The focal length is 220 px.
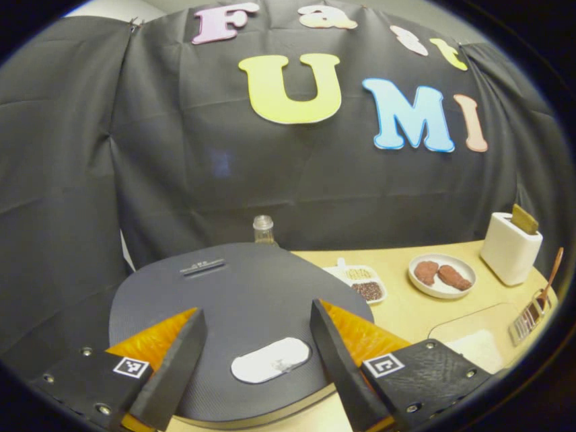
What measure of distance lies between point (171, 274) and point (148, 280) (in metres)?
0.030

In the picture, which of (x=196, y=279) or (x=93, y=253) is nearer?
(x=196, y=279)

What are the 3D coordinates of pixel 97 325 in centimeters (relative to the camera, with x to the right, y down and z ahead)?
(-59.9, 41.2, 39.2)

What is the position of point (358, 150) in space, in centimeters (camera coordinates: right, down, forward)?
(24.8, -25.4, 68.3)

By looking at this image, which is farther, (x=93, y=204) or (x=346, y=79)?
(x=346, y=79)

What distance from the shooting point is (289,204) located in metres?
0.723

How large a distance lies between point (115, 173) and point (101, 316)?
58.6 cm

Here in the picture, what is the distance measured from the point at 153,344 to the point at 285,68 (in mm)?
842

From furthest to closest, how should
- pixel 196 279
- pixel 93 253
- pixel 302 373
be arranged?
pixel 93 253
pixel 196 279
pixel 302 373

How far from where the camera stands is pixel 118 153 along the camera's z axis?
57.7 cm

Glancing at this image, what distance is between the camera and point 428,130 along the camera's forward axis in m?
0.656

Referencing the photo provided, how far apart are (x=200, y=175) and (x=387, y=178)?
2.169 feet

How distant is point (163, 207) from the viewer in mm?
677

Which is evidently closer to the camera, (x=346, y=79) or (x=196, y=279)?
(x=196, y=279)

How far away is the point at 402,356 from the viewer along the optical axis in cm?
6.8

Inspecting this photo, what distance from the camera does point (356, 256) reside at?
68.2cm

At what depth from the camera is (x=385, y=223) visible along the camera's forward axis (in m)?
0.766

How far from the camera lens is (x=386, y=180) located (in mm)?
718

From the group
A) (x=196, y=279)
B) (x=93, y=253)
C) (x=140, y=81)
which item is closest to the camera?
(x=196, y=279)

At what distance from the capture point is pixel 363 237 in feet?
2.555

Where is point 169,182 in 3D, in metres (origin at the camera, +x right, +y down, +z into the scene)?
(-0.410, -0.135, 0.658)

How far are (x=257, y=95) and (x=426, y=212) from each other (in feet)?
2.691

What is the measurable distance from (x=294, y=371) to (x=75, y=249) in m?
0.699
